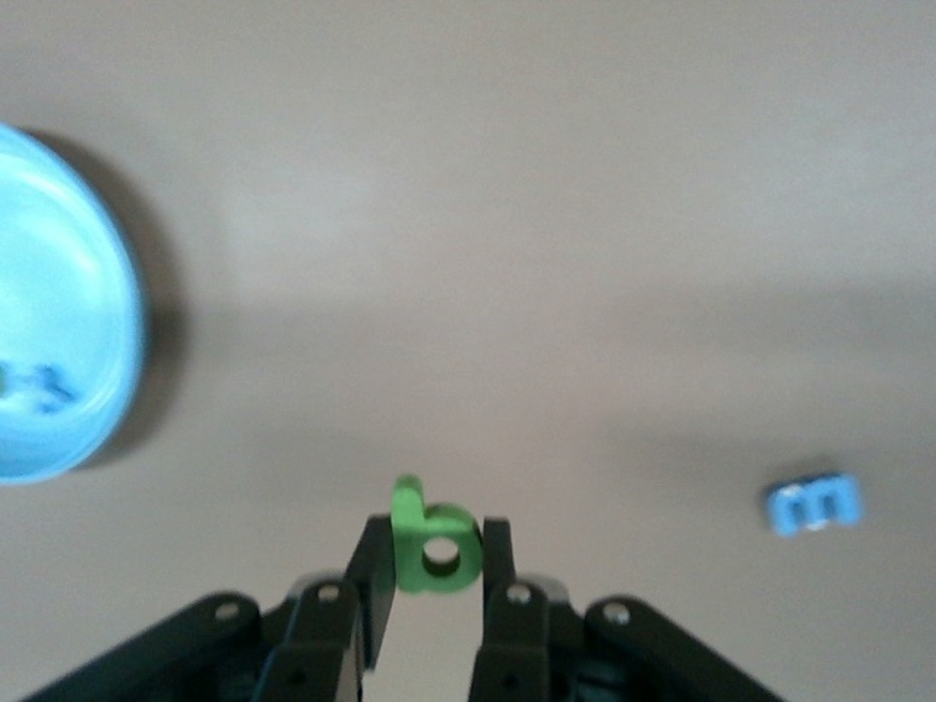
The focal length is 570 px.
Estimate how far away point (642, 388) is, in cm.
27.8
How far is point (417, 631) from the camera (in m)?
0.323
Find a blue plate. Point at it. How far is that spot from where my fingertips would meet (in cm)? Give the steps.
Where the fingertips would meet: pixel (437, 571), depth: about 16.4 cm
Blue plate: pixel (73, 328), depth: about 31.7 cm
Forward = object depth - fingertip depth = 31.7 - 16.4 = 15.3 cm
Right of the fingertips: about -21.4 cm
Down from the fingertips: about -7.9 cm
Distance = sqrt(forward^2 + right^2 + down^2) = sqrt(15.3^2 + (-21.4)^2 + (-7.9)^2) = 27.5 cm
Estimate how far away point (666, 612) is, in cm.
29.7
